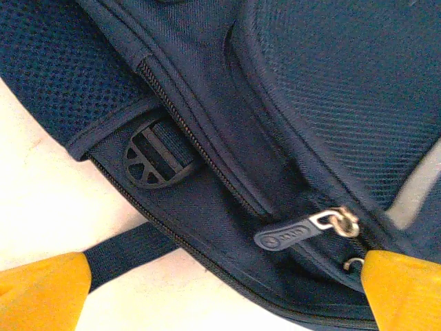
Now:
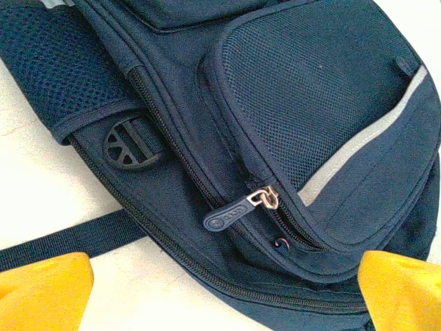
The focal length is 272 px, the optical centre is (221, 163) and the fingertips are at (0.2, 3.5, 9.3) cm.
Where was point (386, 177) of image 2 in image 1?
out of view
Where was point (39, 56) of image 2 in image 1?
[32, 65]
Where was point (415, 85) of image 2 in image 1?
out of view
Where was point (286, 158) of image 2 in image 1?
[364, 162]
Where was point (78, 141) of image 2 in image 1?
[96, 158]
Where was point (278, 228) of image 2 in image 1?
[354, 250]
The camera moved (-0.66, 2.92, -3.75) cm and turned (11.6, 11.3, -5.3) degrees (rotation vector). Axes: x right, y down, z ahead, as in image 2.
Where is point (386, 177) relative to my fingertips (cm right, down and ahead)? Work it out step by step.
Match in image 1: out of view, so can't triangulate
Depth by eye ≈ 19.7 cm
Right of the camera ≈ 12.1 cm
Down from the camera ≈ 1.0 cm
Offset = (right, down, depth) - fingertips = (12.1, 1.0, 19.7) - (0.2, 3.5, 9.3) = (11.9, -2.5, 10.4) cm
Between the fingers? no
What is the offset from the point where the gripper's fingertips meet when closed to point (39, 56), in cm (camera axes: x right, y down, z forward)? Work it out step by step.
Match in image 1: (32, 65)
Lens distortion: small
Without the rotation = (32, 65) rotated by (-11.6, -11.3, 5.3) degrees = (-36, 92)
Parallax in x = -36 - 39 = -75 px
Pixels from centre = -36 - 221 = -257 px
Depth = (focal length × move right - pixels from centre × move ahead) / parallax = (272 × (-0.66) - (-257) × (-3.75)) / (-75) = (-179.52 - 963.75) / (-75) = -1143.27 / (-75) = 15.2 cm
Right of the camera ≈ -10.3 cm
Down from the camera ≈ -6.1 cm
Offset = (right, down, depth) - fingertips = (-10.3, -6.1, 15.2) - (0.2, 3.5, 9.3) = (-10.5, -9.6, 5.9) cm
Between the fingers? no
